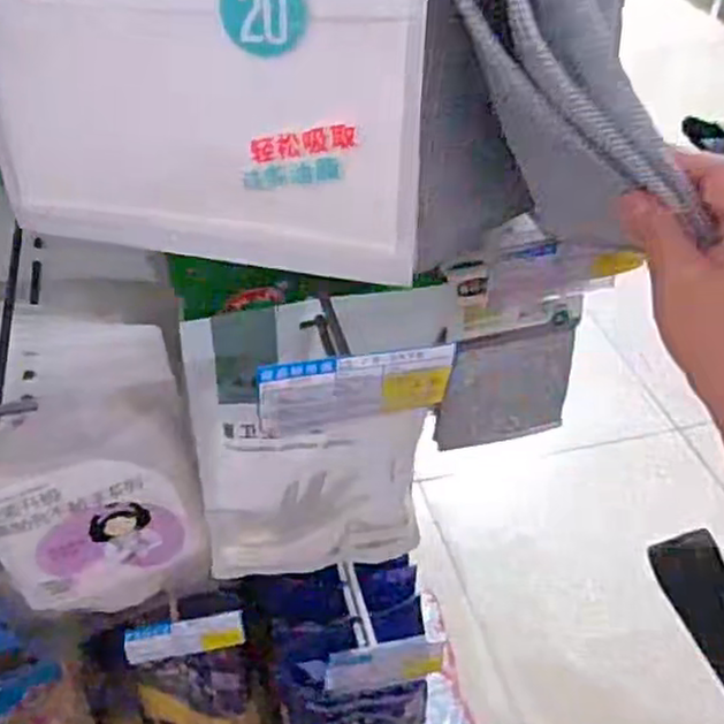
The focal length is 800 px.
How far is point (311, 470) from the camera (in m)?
0.512
